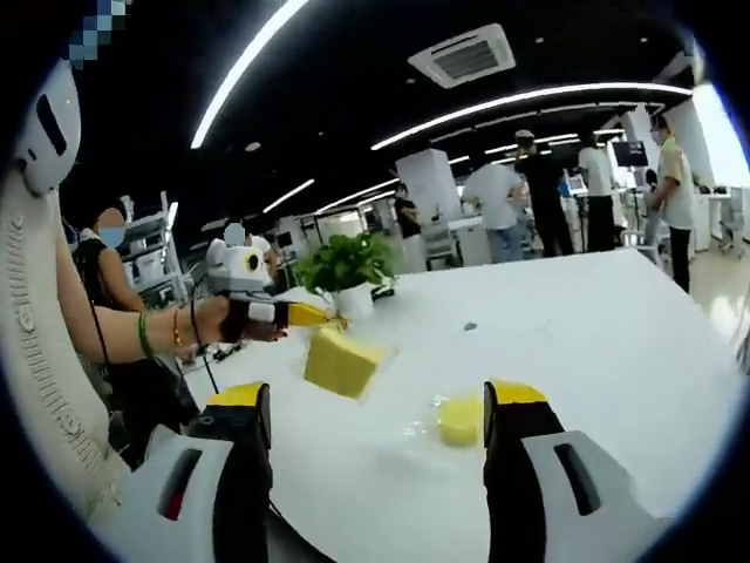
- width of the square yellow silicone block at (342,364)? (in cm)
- I'd say 8.4 cm.
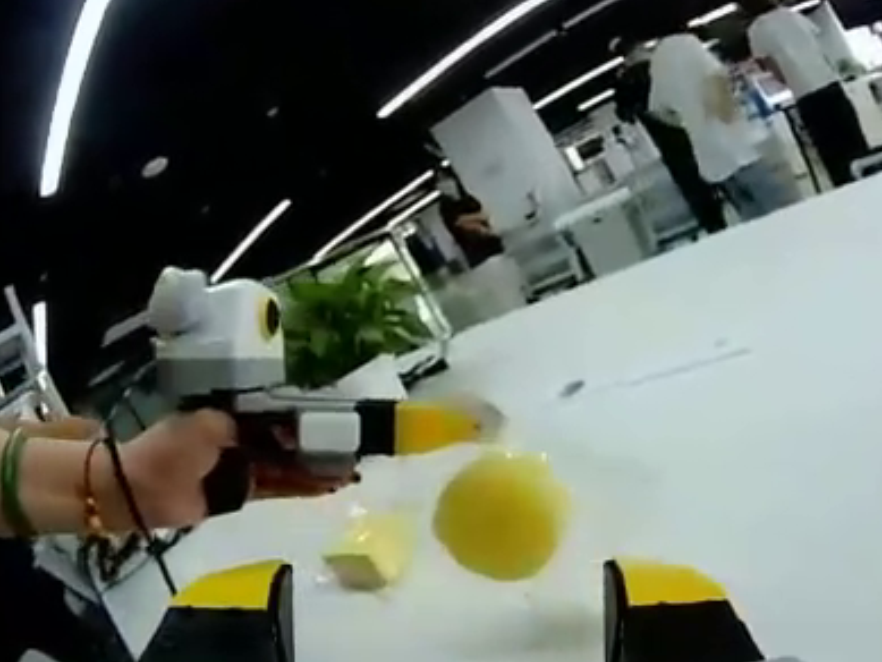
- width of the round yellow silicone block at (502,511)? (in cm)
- I'd say 7.6 cm.
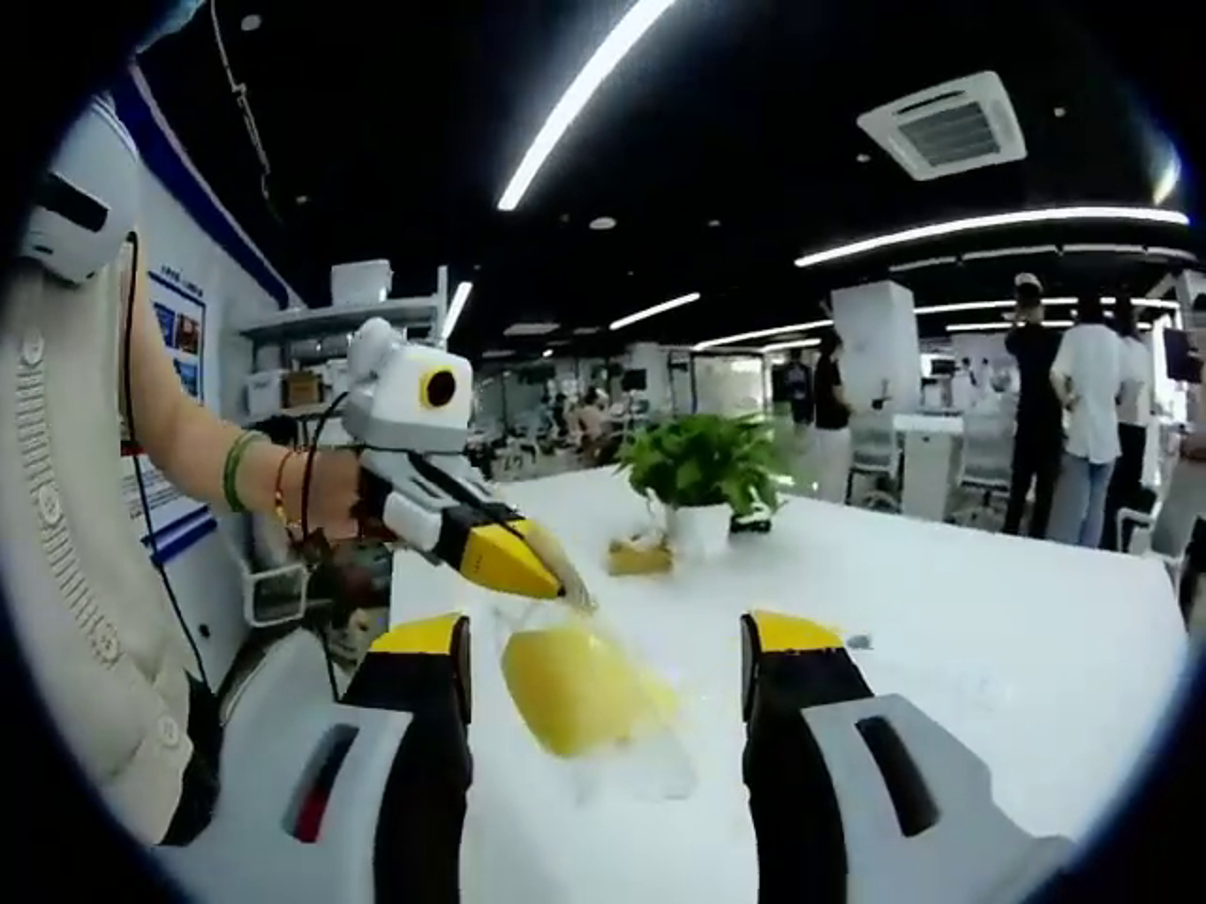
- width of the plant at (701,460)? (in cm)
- I'd say 18.6 cm.
